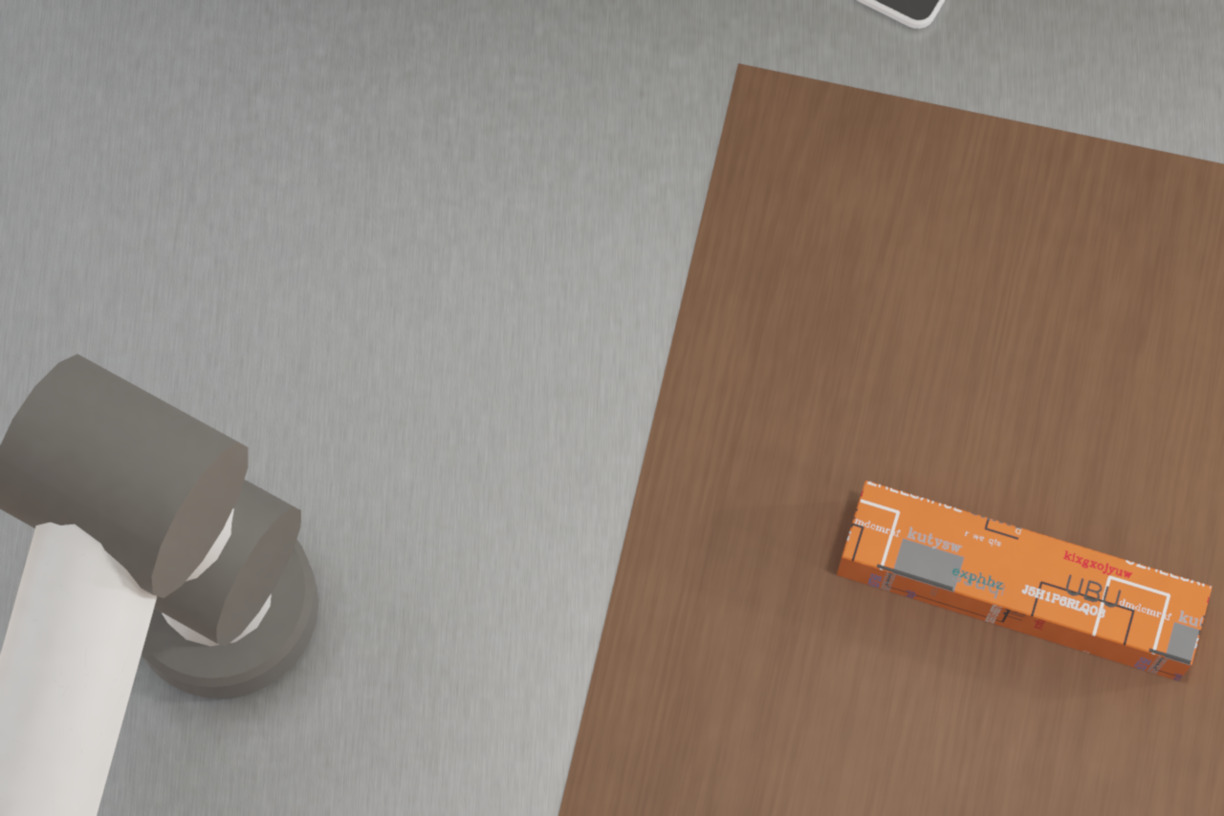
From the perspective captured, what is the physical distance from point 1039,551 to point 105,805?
530 mm

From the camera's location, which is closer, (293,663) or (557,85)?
(293,663)

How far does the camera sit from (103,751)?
1213 millimetres

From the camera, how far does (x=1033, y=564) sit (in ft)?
4.819

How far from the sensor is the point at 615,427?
1536 millimetres

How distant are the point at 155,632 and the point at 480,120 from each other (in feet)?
1.206

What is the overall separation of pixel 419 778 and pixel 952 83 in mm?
524

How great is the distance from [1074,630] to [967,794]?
0.352 ft

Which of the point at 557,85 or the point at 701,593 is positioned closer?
the point at 701,593

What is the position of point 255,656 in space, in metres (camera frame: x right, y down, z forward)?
(-0.194, 0.135, 1.456)

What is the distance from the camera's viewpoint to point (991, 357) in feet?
5.080

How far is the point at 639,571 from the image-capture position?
150.6 cm

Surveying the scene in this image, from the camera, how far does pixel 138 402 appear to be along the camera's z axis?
1.208 metres

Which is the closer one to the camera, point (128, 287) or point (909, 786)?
point (909, 786)

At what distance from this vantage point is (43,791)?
3.922ft

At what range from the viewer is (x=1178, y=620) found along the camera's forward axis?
1458mm

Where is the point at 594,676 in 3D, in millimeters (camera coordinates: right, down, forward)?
(-10, 149, 1486)
